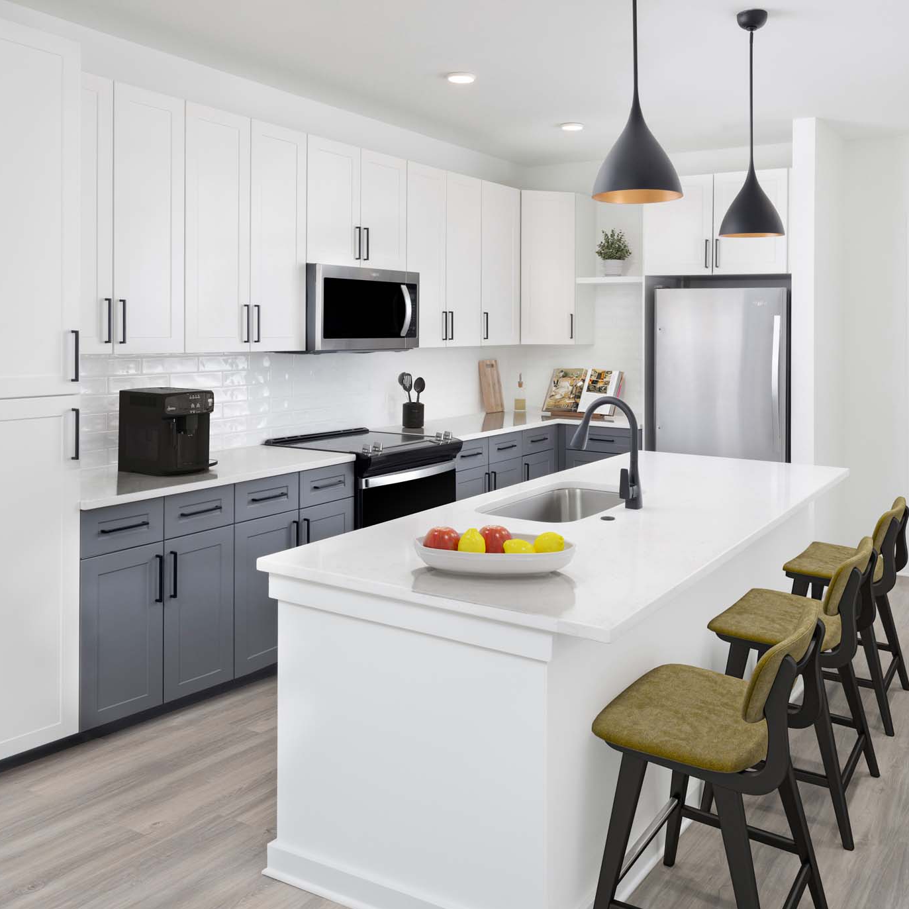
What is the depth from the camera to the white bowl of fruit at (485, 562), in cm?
245.3
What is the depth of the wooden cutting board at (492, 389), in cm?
685.5
